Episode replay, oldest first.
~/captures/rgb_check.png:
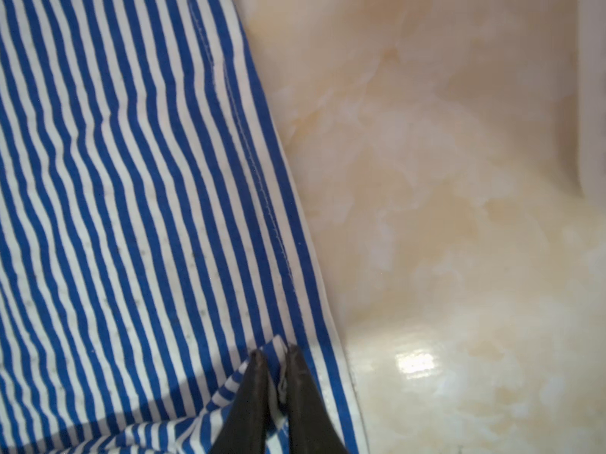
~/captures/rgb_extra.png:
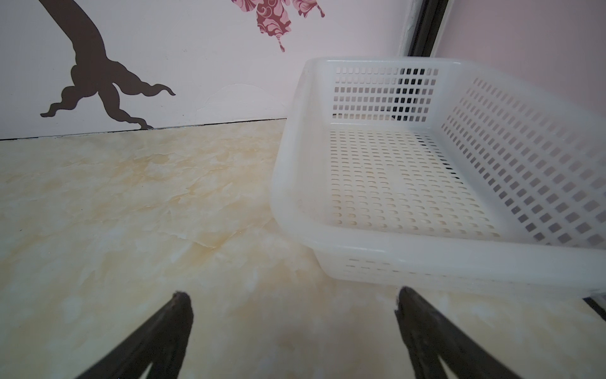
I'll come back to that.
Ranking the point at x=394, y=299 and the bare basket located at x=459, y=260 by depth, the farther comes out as the point at x=394, y=299.
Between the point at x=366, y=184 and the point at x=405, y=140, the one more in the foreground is the point at x=366, y=184.
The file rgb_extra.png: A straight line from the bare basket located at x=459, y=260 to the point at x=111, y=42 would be 21.6 inches long.
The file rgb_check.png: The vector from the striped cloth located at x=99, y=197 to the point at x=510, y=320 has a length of 7.0 inches.
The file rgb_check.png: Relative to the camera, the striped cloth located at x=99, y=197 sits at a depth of 4.2 inches.
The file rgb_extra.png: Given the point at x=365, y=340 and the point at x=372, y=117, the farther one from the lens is the point at x=372, y=117.
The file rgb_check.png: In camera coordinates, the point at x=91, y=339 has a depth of 4.4 inches.
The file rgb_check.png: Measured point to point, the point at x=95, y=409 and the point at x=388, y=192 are 6.5 inches apart.
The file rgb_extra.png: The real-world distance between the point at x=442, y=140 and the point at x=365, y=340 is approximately 12.5 inches.
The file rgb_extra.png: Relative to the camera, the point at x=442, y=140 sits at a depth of 13.7 inches.
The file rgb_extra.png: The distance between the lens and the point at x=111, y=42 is 14.7 inches.
